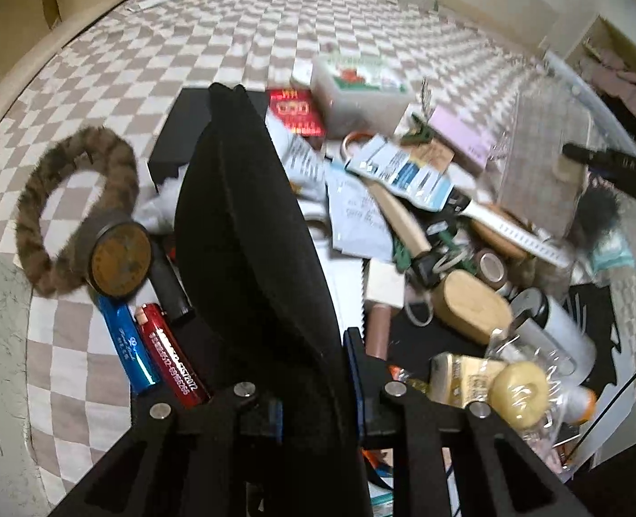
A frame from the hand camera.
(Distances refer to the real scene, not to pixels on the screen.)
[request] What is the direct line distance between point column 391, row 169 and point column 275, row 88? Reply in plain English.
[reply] Roughly 6.5 inches.
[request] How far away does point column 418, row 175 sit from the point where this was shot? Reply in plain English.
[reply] Looks like 9.8 inches.
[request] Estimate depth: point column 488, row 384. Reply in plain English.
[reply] 7.0 inches or so.
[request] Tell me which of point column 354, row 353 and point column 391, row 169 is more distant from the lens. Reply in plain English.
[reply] Point column 391, row 169 is further away.
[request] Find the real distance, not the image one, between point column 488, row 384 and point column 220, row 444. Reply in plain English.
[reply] About 8.3 inches.
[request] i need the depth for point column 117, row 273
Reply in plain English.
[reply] The depth is 5.8 inches.
